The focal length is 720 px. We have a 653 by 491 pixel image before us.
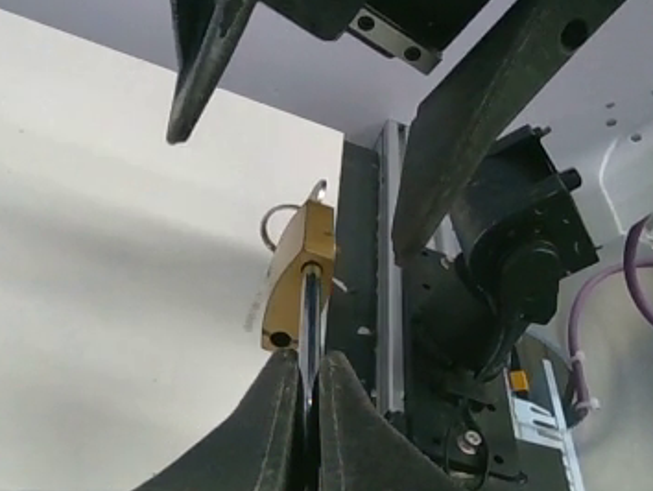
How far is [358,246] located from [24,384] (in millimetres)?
294

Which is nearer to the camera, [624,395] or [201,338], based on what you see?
[201,338]

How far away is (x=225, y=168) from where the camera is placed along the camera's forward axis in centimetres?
56.7

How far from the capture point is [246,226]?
0.52m

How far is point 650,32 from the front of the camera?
678mm

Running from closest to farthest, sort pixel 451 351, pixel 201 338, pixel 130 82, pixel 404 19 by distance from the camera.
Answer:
pixel 404 19 → pixel 201 338 → pixel 451 351 → pixel 130 82

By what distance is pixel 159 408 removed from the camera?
372 millimetres

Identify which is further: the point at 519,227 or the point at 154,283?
the point at 154,283

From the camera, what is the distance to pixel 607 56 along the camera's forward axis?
69.2 centimetres

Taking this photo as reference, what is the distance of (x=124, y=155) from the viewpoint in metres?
0.53

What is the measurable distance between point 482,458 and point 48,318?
0.26 metres

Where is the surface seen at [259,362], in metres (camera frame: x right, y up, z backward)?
(-0.040, -0.070, -0.424)

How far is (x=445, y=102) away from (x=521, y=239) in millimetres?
181

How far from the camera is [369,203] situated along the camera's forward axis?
634 millimetres

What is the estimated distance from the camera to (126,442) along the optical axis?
0.35 metres

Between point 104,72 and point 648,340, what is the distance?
0.51m

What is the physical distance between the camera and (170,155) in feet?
1.82

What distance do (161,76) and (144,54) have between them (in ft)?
0.27

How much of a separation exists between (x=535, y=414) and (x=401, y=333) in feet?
0.34

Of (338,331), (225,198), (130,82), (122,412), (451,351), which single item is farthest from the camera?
(130,82)

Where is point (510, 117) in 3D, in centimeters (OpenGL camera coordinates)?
(5.2, 3.6, -20.5)

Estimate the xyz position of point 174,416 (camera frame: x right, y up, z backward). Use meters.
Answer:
(-0.080, -0.090, -0.372)

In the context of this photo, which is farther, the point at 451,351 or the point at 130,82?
the point at 130,82
